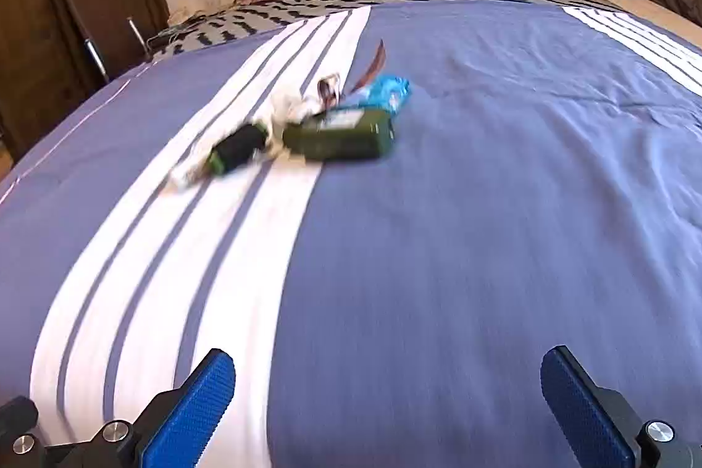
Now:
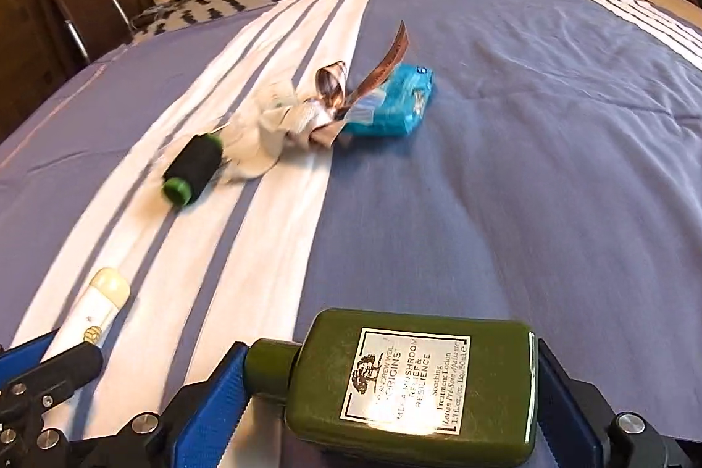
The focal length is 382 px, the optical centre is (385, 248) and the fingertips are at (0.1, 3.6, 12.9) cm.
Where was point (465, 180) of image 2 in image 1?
[422, 154]
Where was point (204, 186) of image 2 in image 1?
[234, 162]
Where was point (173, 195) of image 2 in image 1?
[209, 169]
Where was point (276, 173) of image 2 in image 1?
[284, 156]
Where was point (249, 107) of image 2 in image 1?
[267, 110]
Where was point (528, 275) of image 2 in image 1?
[466, 225]
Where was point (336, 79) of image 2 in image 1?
[332, 88]
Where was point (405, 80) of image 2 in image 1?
[384, 86]
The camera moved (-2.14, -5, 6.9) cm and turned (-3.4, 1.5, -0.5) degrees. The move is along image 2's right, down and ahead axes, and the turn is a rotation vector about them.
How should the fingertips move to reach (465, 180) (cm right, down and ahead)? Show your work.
Match in image 1: (422, 154)
Lens distortion: small
Without the rotation = (422, 154) rotated by (3.4, -1.5, 0.5) degrees = (413, 130)
Disparity in x = 413 - 465 = -52 px
Pixels from centre = 413 - 385 = 28 px
Depth = (focal length × move right - pixels from centre × move ahead) / disparity = (382 × (-2.14) - 28 × 6.9) / (-52) = (-817.48 - 193.2) / (-52) = -1010.68 / (-52) = 19.4 cm
Right of the camera = (x - centre x) × depth / focal length = (465 - 385) × 19.4 / 382 = 4.1 cm
Down from the camera = (y - centre y) × depth / focal length = (180 - 248) × 19.4 / 382 = -3.5 cm
Offset = (right, down, depth) - fingertips = (4.1, -3.5, 19.4) - (0.1, 3.6, 12.9) = (4.0, -7.1, 6.5) cm
Would the fingertips close on that exact spot? no
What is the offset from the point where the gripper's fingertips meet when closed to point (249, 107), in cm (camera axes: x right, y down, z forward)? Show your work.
Match in image 1: (267, 110)
Lens distortion: significant, but it mostly cancels in the depth
Without the rotation = (267, 110) rotated by (3.4, -1.5, 0.5) degrees = (254, 81)
Disparity in y = 81 - 107 = -26 px
Pixels from centre = 81 - 248 = -167 px
Depth = (focal length × move down - pixels from centre × move ahead) / disparity = (382 × (-5) - (-167) × 6.9) / (-26) = (-1910 - (-1152.3)) / (-26) = -757.7 / (-26) = 29.1 cm
Right of the camera ≈ -11.4 cm
Down from the camera ≈ -11.9 cm
Offset = (right, down, depth) - fingertips = (-11.4, -11.9, 29.1) - (0.1, 3.6, 12.9) = (-11.5, -15.5, 16.2) cm
Would the fingertips close on that exact spot? no
